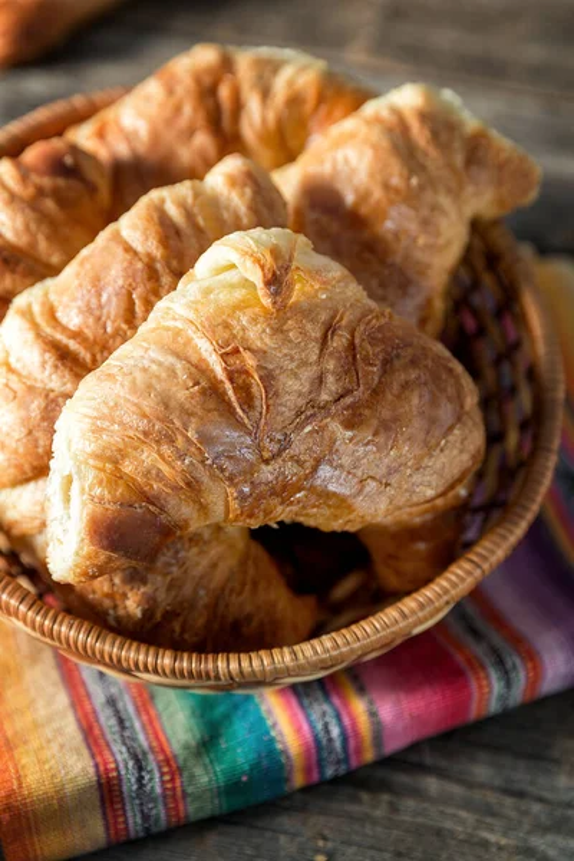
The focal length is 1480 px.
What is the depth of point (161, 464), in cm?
38.8
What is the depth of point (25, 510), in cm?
42.8
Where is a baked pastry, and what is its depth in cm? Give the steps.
Position in the image: (250, 428)
Edges: (52, 540), (426, 337)
Size in pixels = √((426 - 52)² + (540 - 337)²) = 426 px
Physical size ≈ 11.5 cm
Distance = focal length × physical size / size in pixels = 1480 × 11.5 / 426 = 40.0 cm
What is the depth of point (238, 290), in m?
0.40
